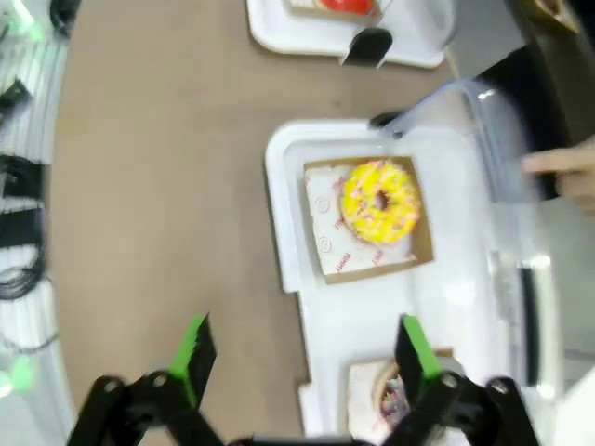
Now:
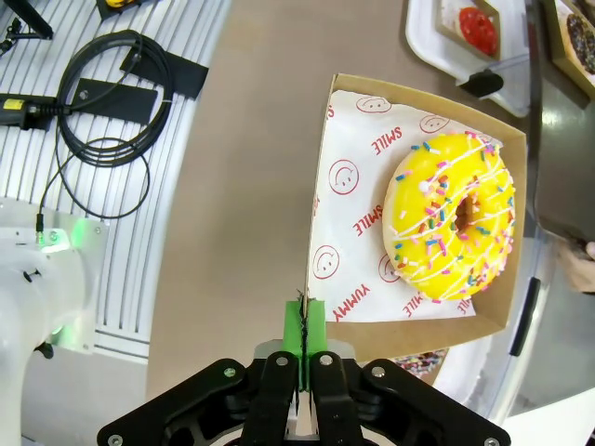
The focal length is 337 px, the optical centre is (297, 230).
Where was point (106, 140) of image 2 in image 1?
[10, 272]
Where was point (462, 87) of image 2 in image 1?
[348, 62]
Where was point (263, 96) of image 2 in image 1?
[107, 174]
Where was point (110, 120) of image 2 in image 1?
[8, 249]
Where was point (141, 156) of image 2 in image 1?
[44, 277]
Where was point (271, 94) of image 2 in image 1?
[115, 168]
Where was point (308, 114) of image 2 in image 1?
[162, 174]
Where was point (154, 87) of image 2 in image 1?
[34, 203]
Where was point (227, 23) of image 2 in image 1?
[55, 112]
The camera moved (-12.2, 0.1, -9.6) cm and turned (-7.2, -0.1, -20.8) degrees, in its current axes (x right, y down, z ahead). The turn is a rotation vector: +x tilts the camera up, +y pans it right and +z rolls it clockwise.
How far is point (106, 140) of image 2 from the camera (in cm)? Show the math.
Same point in image 1: (10, 272)
Lens distortion: too large to triangulate
Depth: about 48.0 cm
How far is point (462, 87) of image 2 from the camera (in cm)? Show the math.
Same point in image 1: (348, 62)
Lens distortion: too large to triangulate
Depth: about 48.7 cm
